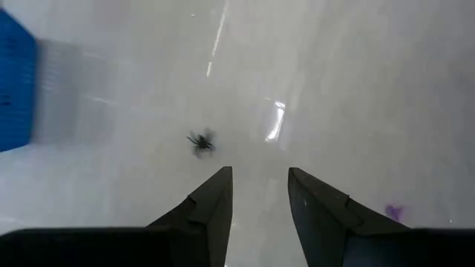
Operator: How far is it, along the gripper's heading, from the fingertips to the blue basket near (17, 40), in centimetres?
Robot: About 16.4 centimetres.
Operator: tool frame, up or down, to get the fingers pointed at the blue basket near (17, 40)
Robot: Up.
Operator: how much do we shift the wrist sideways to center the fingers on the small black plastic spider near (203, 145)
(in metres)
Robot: 0.051 metres left.
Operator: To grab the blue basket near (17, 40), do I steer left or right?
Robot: Left.
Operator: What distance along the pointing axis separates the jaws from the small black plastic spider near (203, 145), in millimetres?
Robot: About 156 millimetres.
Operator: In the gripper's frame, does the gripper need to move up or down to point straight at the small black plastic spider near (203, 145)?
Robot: Down.
